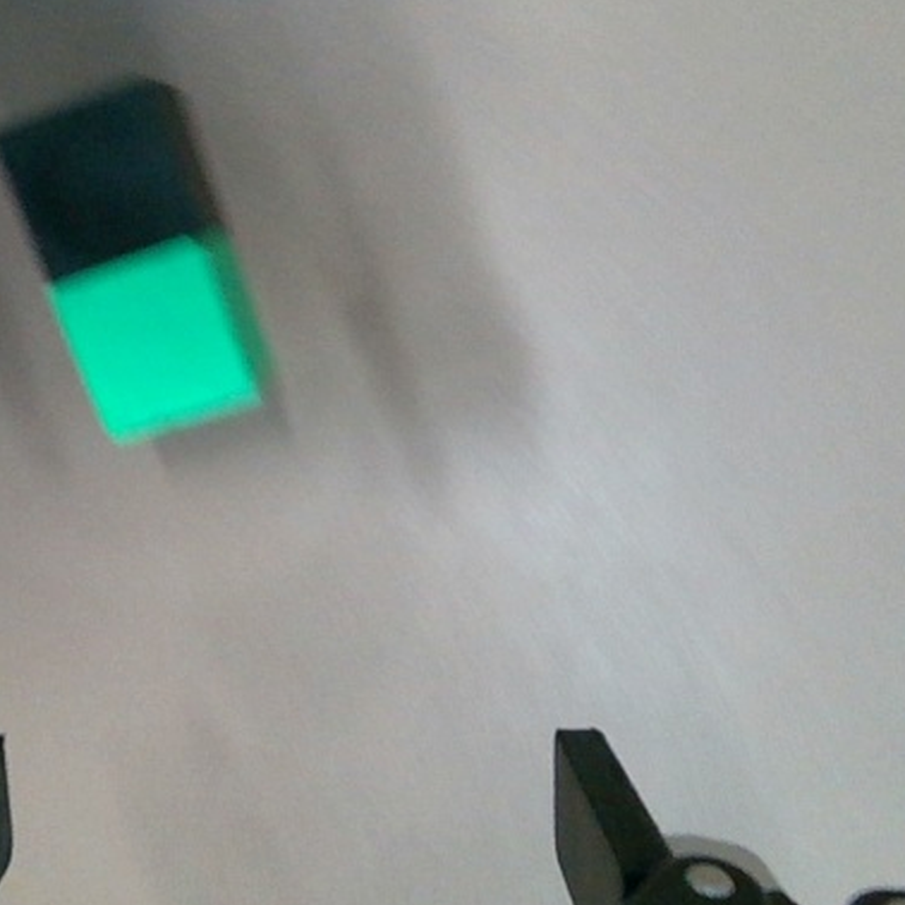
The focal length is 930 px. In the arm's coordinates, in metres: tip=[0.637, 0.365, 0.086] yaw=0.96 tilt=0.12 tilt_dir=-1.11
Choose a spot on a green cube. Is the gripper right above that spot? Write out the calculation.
Green cube: pixel (156, 336)
Where the gripper would land: (317, 568)
Gap right in the picture ≈ -0.031 m
Gap up in the picture ≈ 0.066 m
Picture right, in the arm's axes = (cos(yaw), sin(yaw)) = (cos(0.96), sin(0.96)) = (0.574, 0.819)
Picture up, in the arm's axes = (-sin(yaw), cos(yaw)) = (-0.819, 0.574)
Move = gap right × picture right + gap up × picture up = -0.031 × (0.574, 0.819) + 0.066 × (-0.819, 0.574) = (-0.072, 0.012) m
Target = tip + move = (0.637, 0.365) + (-0.072, 0.012) = (0.565, 0.377) m
Distance to move = √((-0.072)² + 0.012²) = 0.073 m
Lined up (within 0.02 m)? 0.073 ≥ 0.02, so no
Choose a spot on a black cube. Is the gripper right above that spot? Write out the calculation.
Black cube: pixel (106, 175)
Where the gripper would land: (317, 568)
Gap right in the picture ≈ -0.039 m
Gap up in the picture ≈ 0.100 m
Picture right, in the arm's axes = (cos(yaw), sin(yaw)) = (cos(0.96), sin(0.96)) = (0.574, 0.819)
Picture up, in the arm's axes = (-sin(yaw), cos(yaw)) = (-0.819, 0.574)
Move = gap right × picture right + gap up × picture up = -0.039 × (0.574, 0.819) + 0.100 × (-0.819, 0.574) = (-0.104, 0.025) m
Target = tip + move = (0.637, 0.365) + (-0.104, 0.025) = (0.533, 0.390) m
Distance to move = √((-0.104)² + 0.025²) = 0.107 m
Lined up (within 0.02 m)? 0.107 ≥ 0.02, so no
